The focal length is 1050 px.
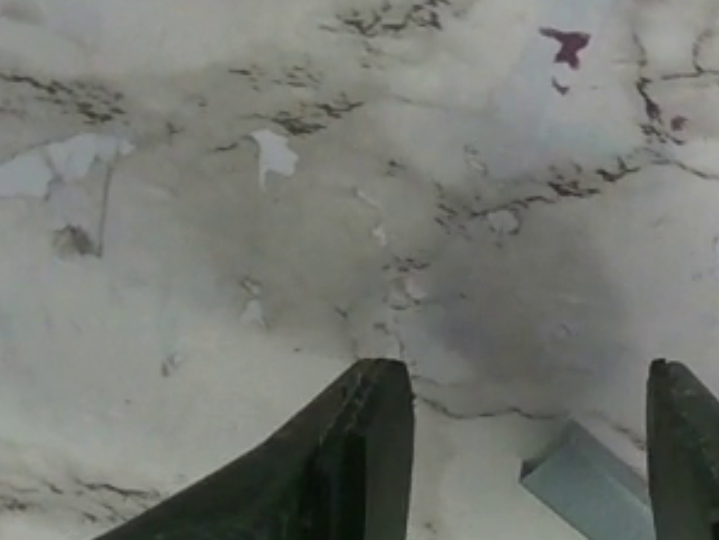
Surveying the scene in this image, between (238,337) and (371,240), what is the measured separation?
3.0 cm

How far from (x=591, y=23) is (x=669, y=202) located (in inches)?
1.13

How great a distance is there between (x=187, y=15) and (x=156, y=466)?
8.1cm

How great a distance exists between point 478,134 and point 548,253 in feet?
0.069

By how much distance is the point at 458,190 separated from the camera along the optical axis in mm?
156

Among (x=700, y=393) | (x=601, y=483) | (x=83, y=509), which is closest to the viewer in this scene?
(x=700, y=393)

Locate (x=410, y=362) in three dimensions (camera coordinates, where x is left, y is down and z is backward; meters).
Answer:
(-0.009, 0.015, -0.171)

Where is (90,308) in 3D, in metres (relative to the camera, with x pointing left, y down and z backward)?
(0.042, 0.006, -0.182)

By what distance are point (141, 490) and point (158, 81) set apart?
0.077 meters

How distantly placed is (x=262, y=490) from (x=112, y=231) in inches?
3.33

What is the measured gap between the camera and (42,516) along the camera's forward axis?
0.205 meters

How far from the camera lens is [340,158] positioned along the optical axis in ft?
0.519

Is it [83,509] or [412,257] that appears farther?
[83,509]

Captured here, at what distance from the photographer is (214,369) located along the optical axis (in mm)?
181

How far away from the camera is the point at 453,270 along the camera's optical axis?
0.531 ft

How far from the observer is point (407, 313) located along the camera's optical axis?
0.549 ft

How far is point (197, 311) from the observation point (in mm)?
177

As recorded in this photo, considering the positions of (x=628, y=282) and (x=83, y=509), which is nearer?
(x=628, y=282)

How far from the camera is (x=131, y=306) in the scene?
0.180m

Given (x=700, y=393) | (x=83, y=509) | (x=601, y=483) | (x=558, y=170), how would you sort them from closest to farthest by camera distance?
1. (x=700, y=393)
2. (x=558, y=170)
3. (x=601, y=483)
4. (x=83, y=509)

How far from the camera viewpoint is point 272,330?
0.175 metres

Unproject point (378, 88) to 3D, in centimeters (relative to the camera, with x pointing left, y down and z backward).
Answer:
(-0.3, -2.6, -15.2)

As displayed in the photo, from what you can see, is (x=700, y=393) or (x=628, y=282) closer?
(x=700, y=393)
